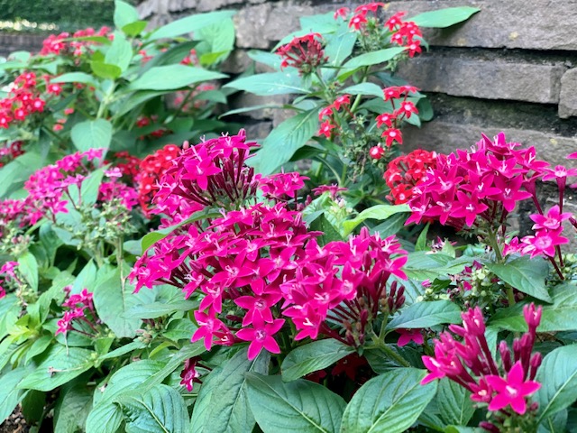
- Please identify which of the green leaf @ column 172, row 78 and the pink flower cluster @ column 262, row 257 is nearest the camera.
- Measured from the camera, the closer of the green leaf @ column 172, row 78 and the pink flower cluster @ column 262, row 257 is the pink flower cluster.
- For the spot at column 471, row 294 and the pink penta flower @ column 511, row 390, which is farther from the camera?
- Between the pink penta flower @ column 511, row 390 and the spot at column 471, row 294, the one that lies farther from the camera is the spot at column 471, row 294.
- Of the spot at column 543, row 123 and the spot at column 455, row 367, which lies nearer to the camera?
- Measured from the camera, the closer of the spot at column 543, row 123 and the spot at column 455, row 367 is the spot at column 455, row 367.
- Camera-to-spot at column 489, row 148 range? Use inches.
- The spot at column 489, row 148 lies at roughly 16.5 inches from the camera.
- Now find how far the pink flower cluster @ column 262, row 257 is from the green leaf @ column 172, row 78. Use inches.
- The green leaf @ column 172, row 78 and the pink flower cluster @ column 262, row 257 are 17.0 inches apart.
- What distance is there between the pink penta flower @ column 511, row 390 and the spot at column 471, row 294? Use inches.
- The segment joining the pink penta flower @ column 511, row 390 and the spot at column 471, row 294 has a length of 4.2 inches.
